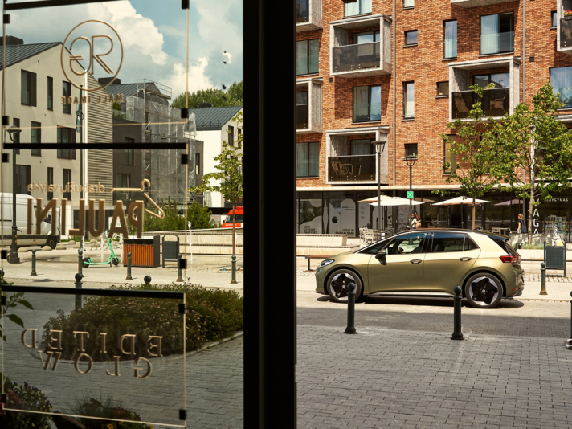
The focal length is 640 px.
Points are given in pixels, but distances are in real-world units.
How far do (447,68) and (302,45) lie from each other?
9157 millimetres

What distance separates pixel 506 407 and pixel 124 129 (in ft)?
14.9

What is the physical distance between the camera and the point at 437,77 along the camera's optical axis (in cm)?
3555

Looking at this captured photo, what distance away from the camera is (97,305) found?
3363mm

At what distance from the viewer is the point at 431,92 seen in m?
35.7

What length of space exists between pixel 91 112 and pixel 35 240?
30.4 inches

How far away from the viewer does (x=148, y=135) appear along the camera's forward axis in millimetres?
3276

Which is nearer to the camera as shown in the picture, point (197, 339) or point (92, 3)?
point (92, 3)

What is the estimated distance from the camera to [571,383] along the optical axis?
6.84 m

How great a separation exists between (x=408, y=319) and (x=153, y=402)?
8.81 meters

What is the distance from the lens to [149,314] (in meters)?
3.30

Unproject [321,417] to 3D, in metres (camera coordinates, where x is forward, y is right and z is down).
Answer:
(5.73, 0.32, 1.83)

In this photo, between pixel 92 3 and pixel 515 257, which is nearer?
pixel 92 3

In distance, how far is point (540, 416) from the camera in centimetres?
566

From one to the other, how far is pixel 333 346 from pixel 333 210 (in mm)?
29079

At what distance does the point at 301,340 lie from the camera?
9513 mm

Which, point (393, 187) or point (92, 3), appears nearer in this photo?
point (92, 3)

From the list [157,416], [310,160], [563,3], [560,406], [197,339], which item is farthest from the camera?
[310,160]

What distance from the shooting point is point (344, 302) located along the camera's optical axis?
45.2ft

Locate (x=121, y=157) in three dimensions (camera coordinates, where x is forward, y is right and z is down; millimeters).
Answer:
(3335, -858, -296)

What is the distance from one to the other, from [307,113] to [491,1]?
463 inches

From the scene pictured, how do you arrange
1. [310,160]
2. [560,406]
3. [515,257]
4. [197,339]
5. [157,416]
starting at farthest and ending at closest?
1. [310,160]
2. [515,257]
3. [560,406]
4. [197,339]
5. [157,416]

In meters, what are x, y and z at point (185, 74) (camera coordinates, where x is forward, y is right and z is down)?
(3.36, -0.53, -0.74)
